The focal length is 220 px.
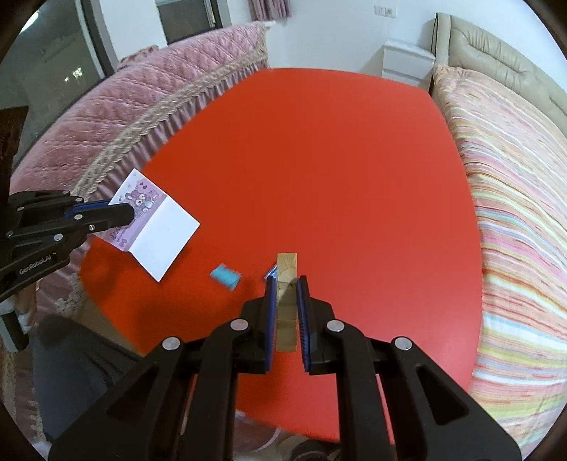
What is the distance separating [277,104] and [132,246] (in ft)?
1.228

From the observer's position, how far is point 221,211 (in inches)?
10.05

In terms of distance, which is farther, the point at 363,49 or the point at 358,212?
the point at 363,49

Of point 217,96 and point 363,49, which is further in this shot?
point 363,49

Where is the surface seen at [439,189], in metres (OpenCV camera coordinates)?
(0.210, -0.055, 0.240)

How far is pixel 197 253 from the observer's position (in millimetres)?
227

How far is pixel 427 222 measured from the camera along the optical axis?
21.6 centimetres

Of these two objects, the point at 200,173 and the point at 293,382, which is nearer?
the point at 293,382

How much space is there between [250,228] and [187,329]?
125mm

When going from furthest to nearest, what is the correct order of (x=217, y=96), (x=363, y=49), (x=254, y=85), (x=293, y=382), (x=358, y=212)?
(x=363, y=49) > (x=217, y=96) > (x=254, y=85) > (x=358, y=212) > (x=293, y=382)

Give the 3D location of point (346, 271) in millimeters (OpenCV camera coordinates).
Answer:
(59, 38, 199)

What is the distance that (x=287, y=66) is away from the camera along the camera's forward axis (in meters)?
1.684

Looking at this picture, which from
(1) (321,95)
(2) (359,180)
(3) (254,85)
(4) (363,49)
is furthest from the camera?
(4) (363,49)

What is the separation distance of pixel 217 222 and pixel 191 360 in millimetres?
195

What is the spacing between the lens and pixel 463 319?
0.498 feet

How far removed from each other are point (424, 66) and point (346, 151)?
1350mm

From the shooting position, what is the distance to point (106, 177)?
0.337 metres

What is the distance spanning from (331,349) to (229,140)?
0.346 meters

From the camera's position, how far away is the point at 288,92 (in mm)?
428

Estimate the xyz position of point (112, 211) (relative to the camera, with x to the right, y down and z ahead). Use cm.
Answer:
(-12.8, -1.4, 13.0)

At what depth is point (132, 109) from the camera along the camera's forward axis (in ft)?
1.072

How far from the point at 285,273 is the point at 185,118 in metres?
0.522

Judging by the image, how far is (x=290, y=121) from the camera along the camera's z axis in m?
0.349
